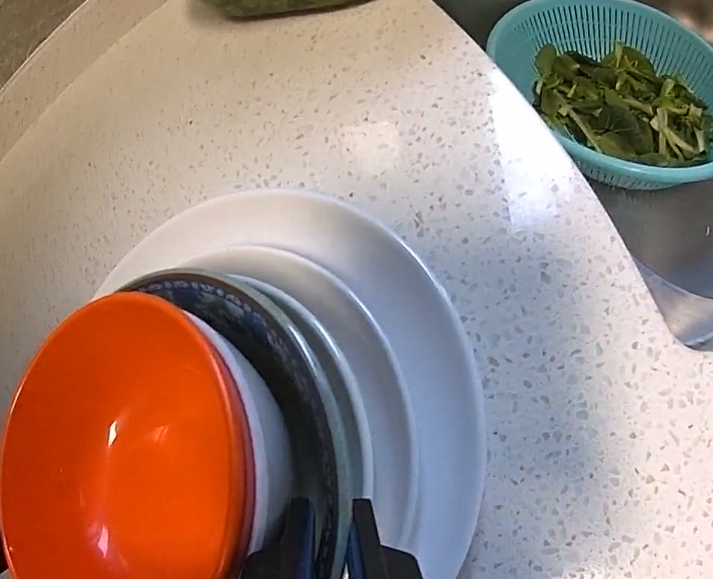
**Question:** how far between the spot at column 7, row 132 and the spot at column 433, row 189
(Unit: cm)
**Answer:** 51.2 centimeters

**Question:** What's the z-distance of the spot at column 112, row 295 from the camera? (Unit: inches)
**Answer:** 5.0 inches

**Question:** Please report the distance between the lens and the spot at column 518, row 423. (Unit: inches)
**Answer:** 6.1 inches

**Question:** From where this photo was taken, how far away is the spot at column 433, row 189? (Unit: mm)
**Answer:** 199 millimeters

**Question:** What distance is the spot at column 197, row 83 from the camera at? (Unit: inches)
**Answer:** 11.7 inches

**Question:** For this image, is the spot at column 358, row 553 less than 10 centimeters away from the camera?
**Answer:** Yes

